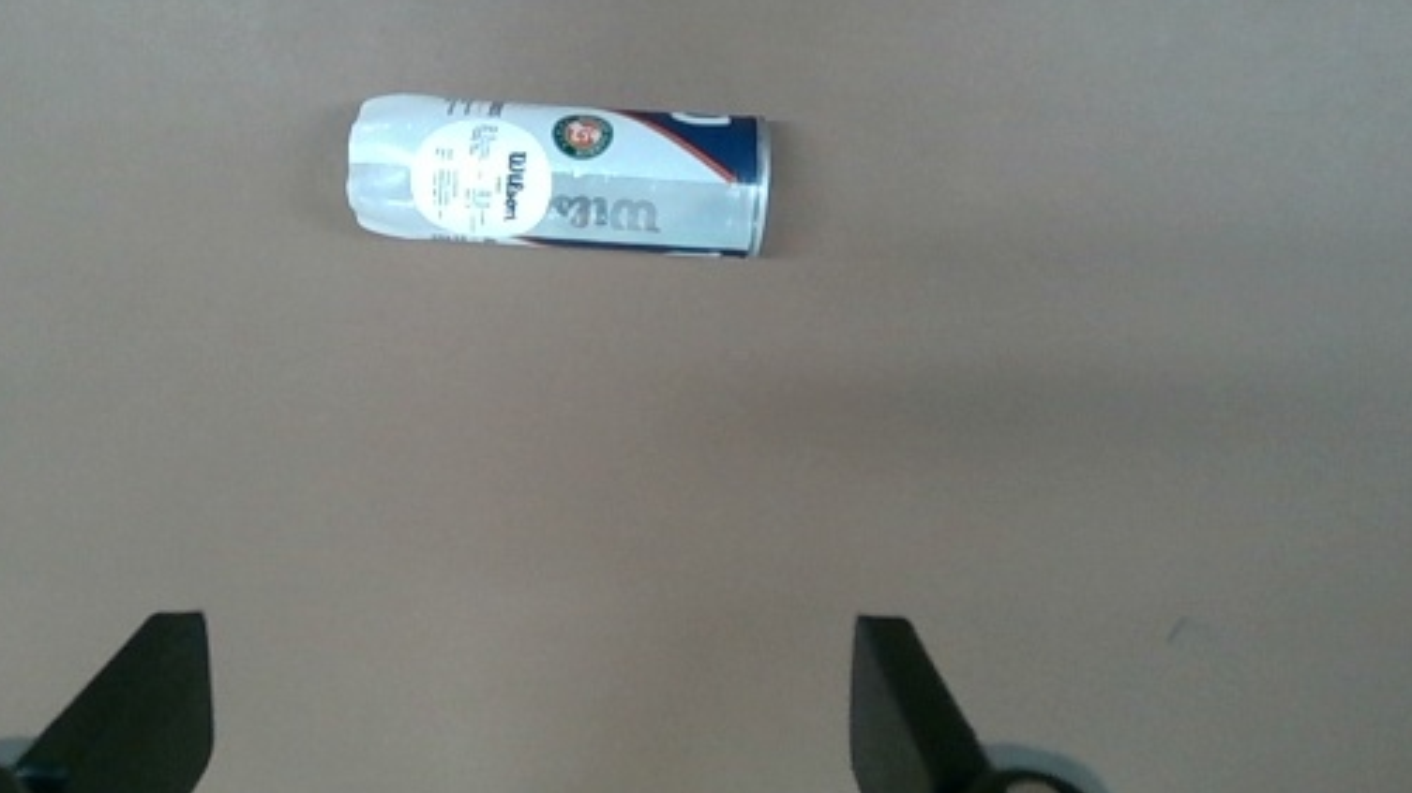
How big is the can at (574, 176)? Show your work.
Physical size ≈ 20.9 cm
Opposite edges: (351, 162), (769, 189)
Apparent size = √((769 - 351)² + (189 - 162)²) = 419 px
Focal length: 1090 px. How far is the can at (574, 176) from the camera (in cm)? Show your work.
Depth = focal length × physical size / apparent size = 1090 × 20.9 / 419 = 54.4 cm
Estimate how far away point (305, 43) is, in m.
0.601
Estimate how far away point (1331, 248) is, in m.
0.609
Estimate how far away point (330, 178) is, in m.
0.612
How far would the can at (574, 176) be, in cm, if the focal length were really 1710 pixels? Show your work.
Depth = focal length × physical size / apparent size = 1710 × 20.9 / 419 = 85.3 cm
